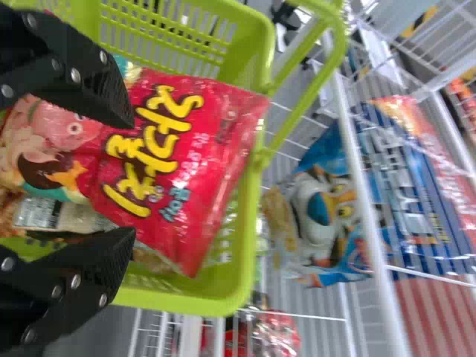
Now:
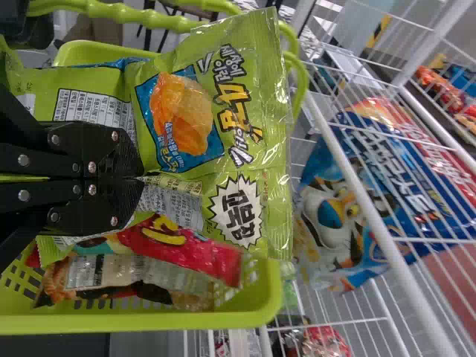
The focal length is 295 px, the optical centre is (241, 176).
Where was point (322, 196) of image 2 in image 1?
[317, 187]
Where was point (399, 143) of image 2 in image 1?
[414, 154]
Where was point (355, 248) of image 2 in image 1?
[336, 250]
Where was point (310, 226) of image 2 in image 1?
[295, 215]
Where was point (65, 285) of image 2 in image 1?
[14, 222]
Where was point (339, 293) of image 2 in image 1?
[305, 286]
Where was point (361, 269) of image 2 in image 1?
[335, 271]
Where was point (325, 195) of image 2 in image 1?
[320, 187]
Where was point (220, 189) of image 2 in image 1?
moved
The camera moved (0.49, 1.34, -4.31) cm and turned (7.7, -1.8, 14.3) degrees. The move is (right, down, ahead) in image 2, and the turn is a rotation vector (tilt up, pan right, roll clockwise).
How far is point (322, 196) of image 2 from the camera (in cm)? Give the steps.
Same point in image 1: (317, 187)
Lens distortion: small
Corrected for the turn = (317, 187) rotated by (-7.7, 1.8, -14.3) degrees = (333, 206)
Shift in x = 333 - 322 = 11 px
Pixels from centre = 333 - 241 = 92 px
Depth = (focal length * move right - pixels from centre * move ahead) / shift = (295 * 0.49 - 92 * (-4.31)) / 11 = (144.55 - (-396.52)) / 11 = 541.07 / 11 = 49.2 cm
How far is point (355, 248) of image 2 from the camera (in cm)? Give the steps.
Same point in image 1: (336, 250)
Lens distortion: small
Corrected for the turn = (336, 250) rotated by (-7.7, 1.8, -14.3) degrees = (371, 266)
Shift in y = 266 - 248 = 18 px
Pixels from centre = 266 - 176 = 90 px
Depth = (focal length * move down - pixels from centre * move ahead) / shift = (295 * 1.34 - 90 * (-4.31)) / 18 = (395.3 - (-387.9)) / 18 = 783.2 / 18 = 43.5 cm
